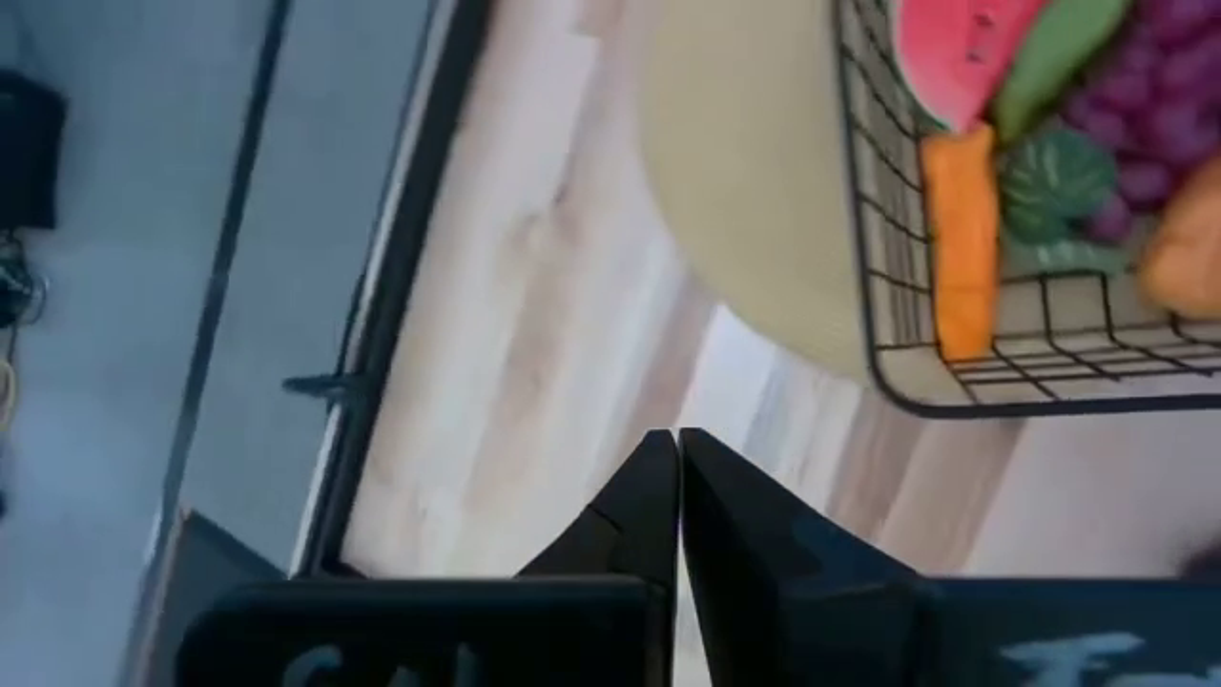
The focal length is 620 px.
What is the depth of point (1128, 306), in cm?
30.0
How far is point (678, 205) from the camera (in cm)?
38.7
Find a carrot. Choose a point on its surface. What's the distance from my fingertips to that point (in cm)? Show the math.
Where the fingertips would meet: at (673, 458), depth ≈ 11.0 cm
Carrot: at (960, 174), depth ≈ 29.6 cm
Ahead = object depth - fingertip depth = 29.6 - 11.0 = 18.6 cm
Right of the fingertips ≈ 15.6 cm
Down from the fingertips ≈ -10.4 cm
Distance = √(ahead² + right² + down²) = √(18.6² + 15.6² + (-10.4)²) = 26.4 cm
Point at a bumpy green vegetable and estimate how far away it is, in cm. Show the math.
Location: (1033, 77)
Edge pixels: (1026, 37), (1071, 76)
Span in the image = √((1071 - 1026)² + (76 - 37)²) = 60 px
Physical span ≈ 2.7 cm
Depth = focal length · physical span / span in the image = 620 · 2.7 / 60 = 27.9 cm
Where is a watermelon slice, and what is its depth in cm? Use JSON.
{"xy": [960, 37], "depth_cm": 28.2}
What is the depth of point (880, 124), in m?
0.342
